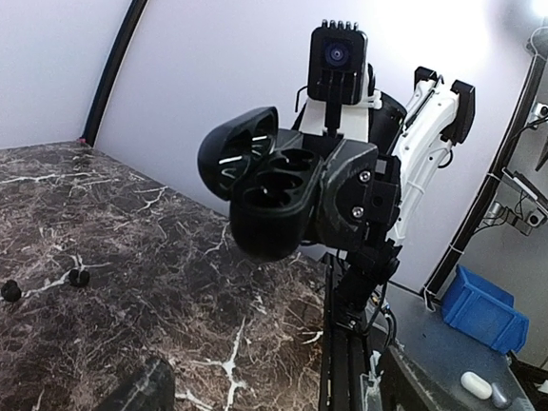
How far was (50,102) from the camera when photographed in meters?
0.62

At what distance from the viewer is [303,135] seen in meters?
0.20

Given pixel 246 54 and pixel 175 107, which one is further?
pixel 175 107

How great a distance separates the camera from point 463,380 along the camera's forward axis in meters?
0.44

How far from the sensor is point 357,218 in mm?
184

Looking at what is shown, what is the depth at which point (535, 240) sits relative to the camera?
0.88 m

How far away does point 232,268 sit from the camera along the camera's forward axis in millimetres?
534

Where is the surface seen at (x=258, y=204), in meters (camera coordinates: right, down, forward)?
(-0.005, 0.000, 0.102)

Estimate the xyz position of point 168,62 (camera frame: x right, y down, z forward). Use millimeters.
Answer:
(-271, -368, 757)

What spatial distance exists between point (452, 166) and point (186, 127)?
0.66 metres

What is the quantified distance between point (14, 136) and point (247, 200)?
29.32 inches

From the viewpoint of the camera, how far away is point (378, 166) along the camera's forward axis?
0.681 feet

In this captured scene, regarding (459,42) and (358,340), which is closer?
(358,340)

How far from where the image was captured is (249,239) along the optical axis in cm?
9.8

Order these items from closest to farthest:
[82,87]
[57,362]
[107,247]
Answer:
[57,362], [107,247], [82,87]

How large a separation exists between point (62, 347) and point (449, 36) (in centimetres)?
90.3

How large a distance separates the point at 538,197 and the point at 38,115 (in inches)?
45.20

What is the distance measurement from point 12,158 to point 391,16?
2.873 ft

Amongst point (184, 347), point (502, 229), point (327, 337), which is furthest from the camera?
point (502, 229)

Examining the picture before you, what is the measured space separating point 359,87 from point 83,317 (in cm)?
33.4

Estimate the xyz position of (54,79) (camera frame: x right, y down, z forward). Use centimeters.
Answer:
(-51.0, -29.1, 60.2)

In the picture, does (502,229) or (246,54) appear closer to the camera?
(246,54)

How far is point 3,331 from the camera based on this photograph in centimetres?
21.5
